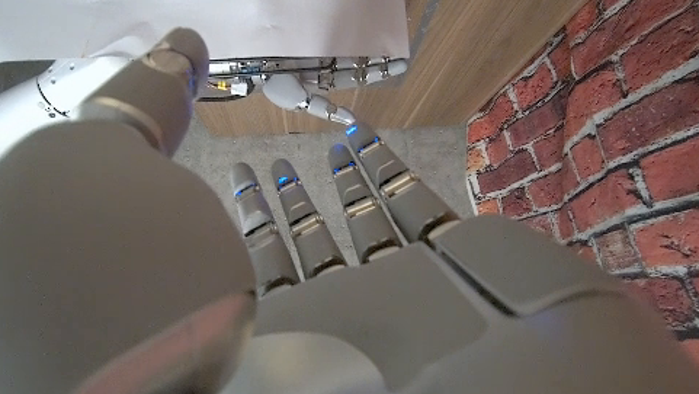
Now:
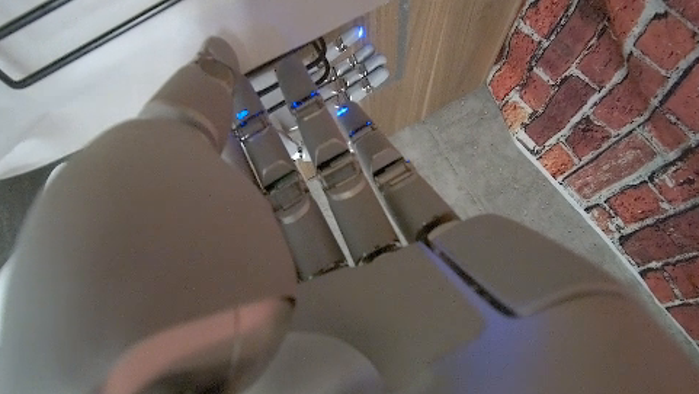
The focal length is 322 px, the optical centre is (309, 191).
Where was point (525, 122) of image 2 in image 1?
[480, 170]
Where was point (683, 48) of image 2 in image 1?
[594, 167]
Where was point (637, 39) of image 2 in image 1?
[573, 146]
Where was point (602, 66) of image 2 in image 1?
[549, 154]
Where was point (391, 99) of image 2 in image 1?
[384, 100]
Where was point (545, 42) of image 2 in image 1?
[520, 114]
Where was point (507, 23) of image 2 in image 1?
[500, 83]
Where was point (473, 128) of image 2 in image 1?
[440, 156]
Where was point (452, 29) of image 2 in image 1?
[454, 67]
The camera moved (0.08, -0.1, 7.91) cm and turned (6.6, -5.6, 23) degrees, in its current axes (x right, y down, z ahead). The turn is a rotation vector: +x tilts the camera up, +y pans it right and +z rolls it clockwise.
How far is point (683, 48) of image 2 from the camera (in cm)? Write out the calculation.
Same point in image 1: (594, 167)
Lens distortion: small, but non-square pixels can throw off triangulation
Depth ≈ 38.3 cm
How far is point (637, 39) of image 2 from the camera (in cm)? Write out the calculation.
Same point in image 1: (573, 146)
Lens distortion: small, but non-square pixels can throw off triangulation
Depth ≈ 43.6 cm
